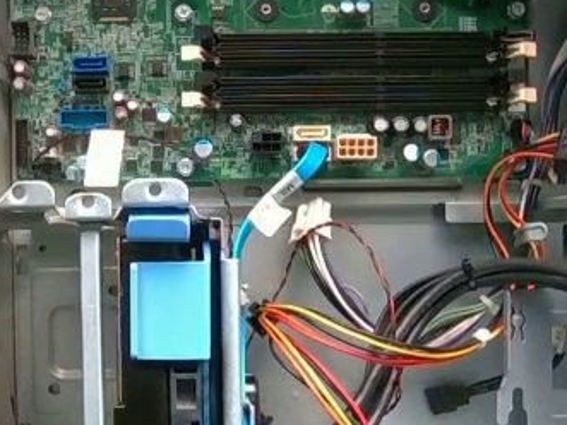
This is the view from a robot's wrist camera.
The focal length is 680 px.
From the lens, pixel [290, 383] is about 33 cm away.
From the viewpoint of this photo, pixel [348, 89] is 32 cm away.
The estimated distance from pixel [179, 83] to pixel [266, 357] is 14 cm.
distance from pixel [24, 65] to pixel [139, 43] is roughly 5 cm
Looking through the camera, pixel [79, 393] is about 32 cm away.
